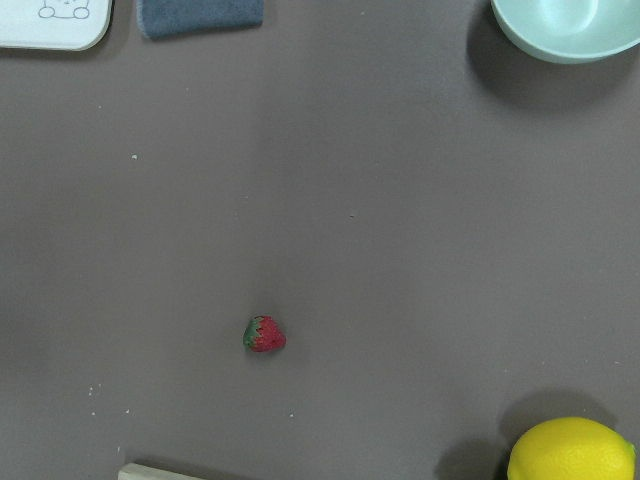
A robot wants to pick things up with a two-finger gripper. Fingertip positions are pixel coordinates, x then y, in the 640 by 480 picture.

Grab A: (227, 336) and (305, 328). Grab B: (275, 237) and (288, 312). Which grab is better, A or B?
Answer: A

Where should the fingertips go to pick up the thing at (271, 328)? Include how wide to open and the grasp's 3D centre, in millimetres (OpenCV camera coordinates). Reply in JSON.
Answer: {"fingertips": [[252, 306], [281, 358]], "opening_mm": 53, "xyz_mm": [-49, 85, 418]}

